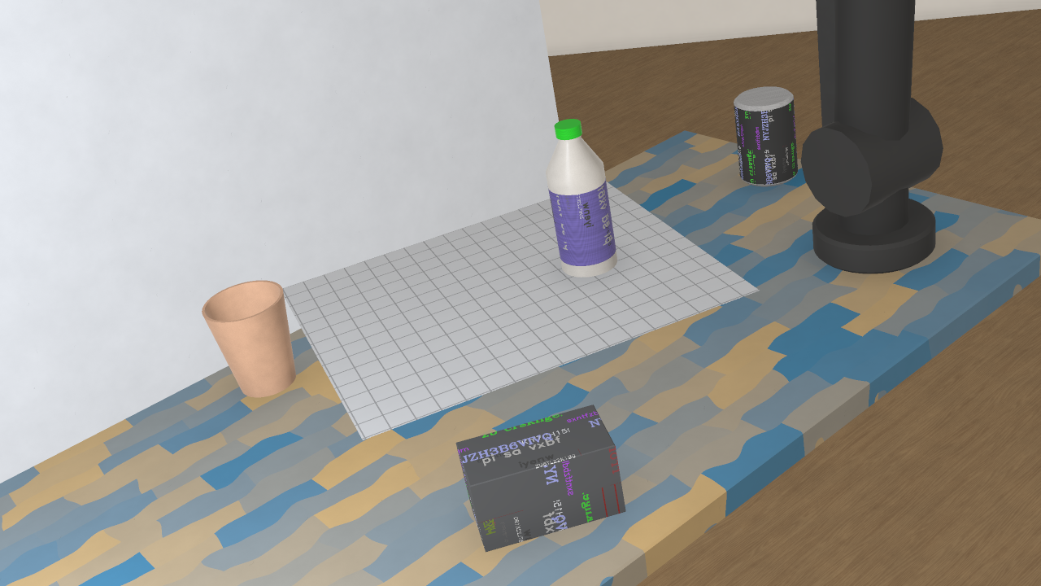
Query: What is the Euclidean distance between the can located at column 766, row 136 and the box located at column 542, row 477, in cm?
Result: roughly 68cm
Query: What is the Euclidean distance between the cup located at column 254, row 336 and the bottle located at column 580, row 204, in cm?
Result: roughly 39cm
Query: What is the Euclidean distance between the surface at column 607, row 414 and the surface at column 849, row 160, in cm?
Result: roughly 38cm
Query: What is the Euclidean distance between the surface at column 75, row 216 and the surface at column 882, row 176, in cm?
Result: roughly 98cm
